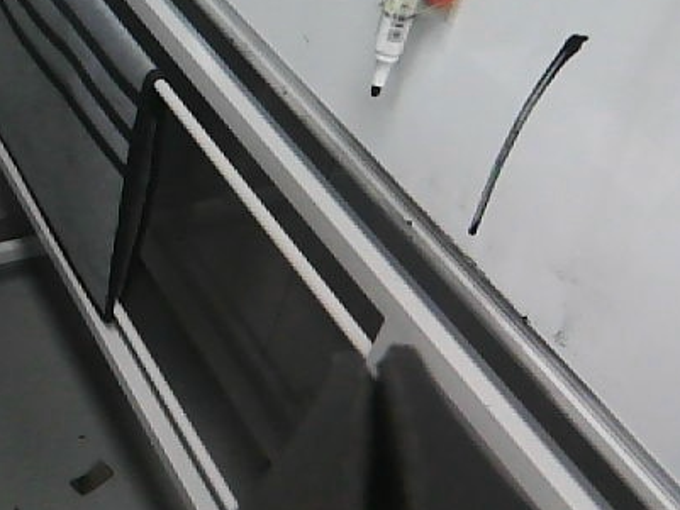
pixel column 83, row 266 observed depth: 83.0 cm
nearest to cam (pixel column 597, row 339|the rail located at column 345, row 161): pixel column 597, row 339
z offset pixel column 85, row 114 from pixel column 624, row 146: 42.1 cm
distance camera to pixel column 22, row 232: 131.0 cm
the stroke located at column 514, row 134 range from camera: 36.1 cm
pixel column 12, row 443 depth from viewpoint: 117.6 cm
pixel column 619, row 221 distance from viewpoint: 32.9 cm
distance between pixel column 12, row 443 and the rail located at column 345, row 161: 89.2 cm
